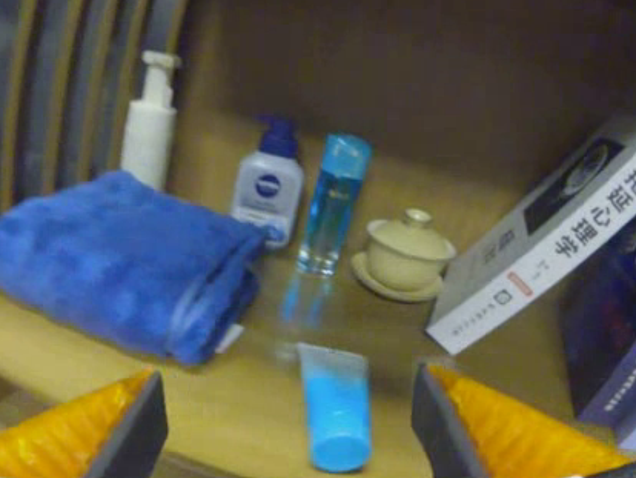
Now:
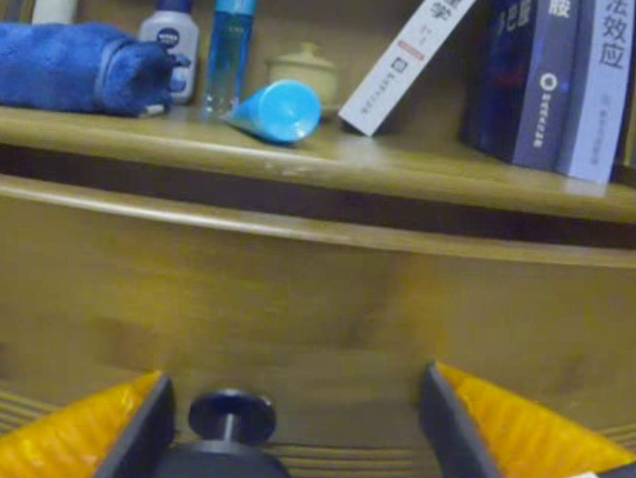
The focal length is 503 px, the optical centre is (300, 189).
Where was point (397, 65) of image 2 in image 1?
[500, 297]
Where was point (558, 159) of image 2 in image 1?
[620, 424]
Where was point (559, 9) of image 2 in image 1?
out of view
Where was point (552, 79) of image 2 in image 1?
out of view
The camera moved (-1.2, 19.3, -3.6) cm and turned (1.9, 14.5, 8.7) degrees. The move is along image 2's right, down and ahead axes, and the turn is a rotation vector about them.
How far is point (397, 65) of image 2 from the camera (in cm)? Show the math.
Match in image 1: (500, 297)
Lens distortion: too large to triangulate
Estimated depth ≈ 38.5 cm
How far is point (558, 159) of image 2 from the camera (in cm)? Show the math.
Match in image 1: (620, 424)
Lens distortion: too large to triangulate
Estimated depth ≈ 32.9 cm
